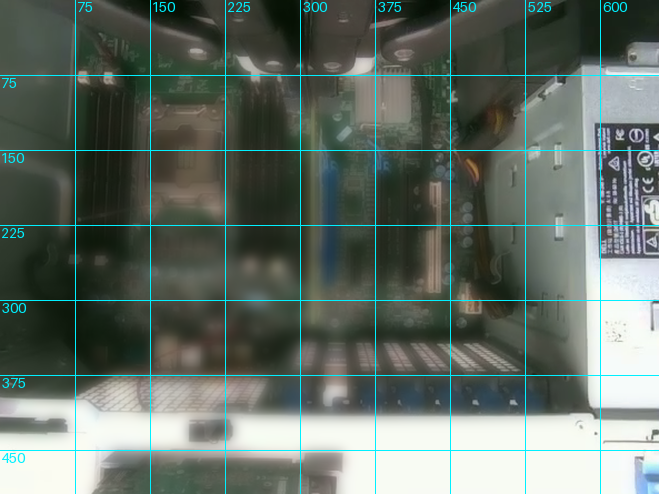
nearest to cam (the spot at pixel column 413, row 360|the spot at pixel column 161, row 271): spot at pixel column 413, row 360
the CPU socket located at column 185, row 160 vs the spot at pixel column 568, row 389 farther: CPU socket located at column 185, row 160
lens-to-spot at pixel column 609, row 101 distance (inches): 8.0
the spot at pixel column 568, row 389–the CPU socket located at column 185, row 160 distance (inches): 12.0
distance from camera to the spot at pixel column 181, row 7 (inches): 3.7
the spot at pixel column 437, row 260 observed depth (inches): 13.1
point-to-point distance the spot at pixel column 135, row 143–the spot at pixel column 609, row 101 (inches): 12.9
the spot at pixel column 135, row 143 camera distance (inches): 13.9
